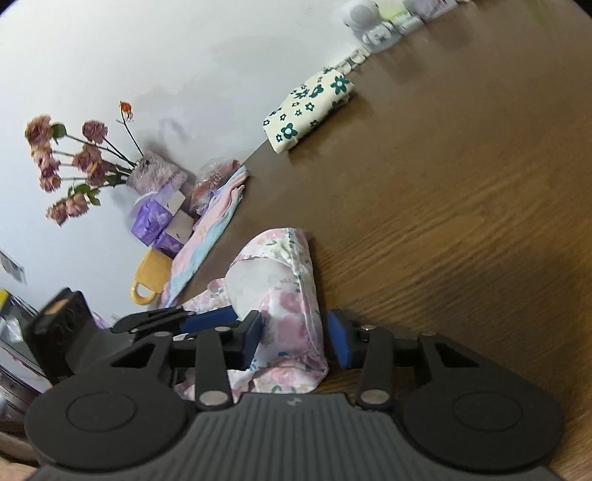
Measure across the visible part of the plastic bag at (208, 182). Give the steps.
Actual span ≈ 15.2 cm
Edges: (190, 206), (226, 160)
Span in the image = sqrt((226 - 190)^2 + (206 - 160)^2) = 58 px
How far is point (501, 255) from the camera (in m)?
0.109
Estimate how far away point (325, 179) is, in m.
0.295
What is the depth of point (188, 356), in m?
0.082
